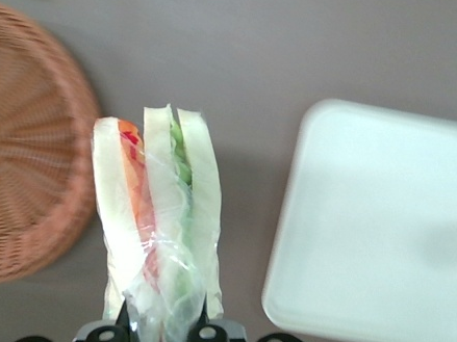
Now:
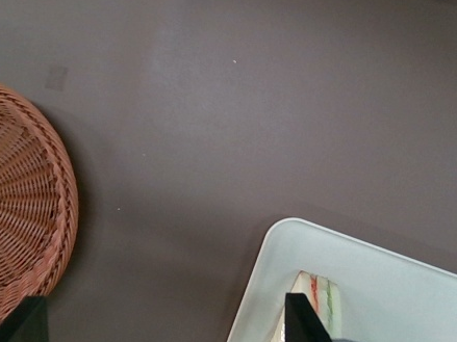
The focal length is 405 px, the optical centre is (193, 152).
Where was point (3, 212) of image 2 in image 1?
[17, 147]
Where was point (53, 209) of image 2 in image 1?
[71, 135]
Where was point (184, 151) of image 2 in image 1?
[204, 50]
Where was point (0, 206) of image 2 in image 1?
[12, 141]
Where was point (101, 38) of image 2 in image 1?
out of view
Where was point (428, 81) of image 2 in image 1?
out of view
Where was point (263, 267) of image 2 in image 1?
[305, 163]
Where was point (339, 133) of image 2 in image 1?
[373, 4]
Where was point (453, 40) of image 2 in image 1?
out of view
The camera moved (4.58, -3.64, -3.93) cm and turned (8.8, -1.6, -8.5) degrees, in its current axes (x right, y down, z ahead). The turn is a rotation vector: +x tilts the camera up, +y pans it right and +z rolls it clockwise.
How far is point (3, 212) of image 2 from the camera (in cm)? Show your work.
In image 1: (17, 147)
Lens distortion: small
With the camera's turn undone = (17, 147) rotated by (-8.8, 1.6, 8.5) degrees = (27, 184)
Shift in y = 184 - 212 = -28 px
Pixels from centre = 184 - 152 = 32 px
Depth = (focal length · move down - pixels from centre · move ahead) / shift = (405 · (-3.64) - 32 · (-3.93)) / (-28) = (-1474.2 - (-125.76)) / (-28) = -1348.44 / (-28) = 48.2 cm
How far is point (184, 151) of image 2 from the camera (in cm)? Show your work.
In image 1: (204, 50)
Lens distortion: small
With the camera's turn undone = (204, 50) rotated by (-8.8, 1.6, 8.5) degrees = (225, 117)
Shift in x = 225 - 184 = 41 px
Pixels from centre = 225 - 193 = 32 px
Depth = (focal length · move right - pixels from centre · move ahead) / shift = (405 · 4.58 - 32 · (-3.93)) / 41 = (1854.9 - (-125.76)) / 41 = 1980.66 / 41 = 48.3 cm
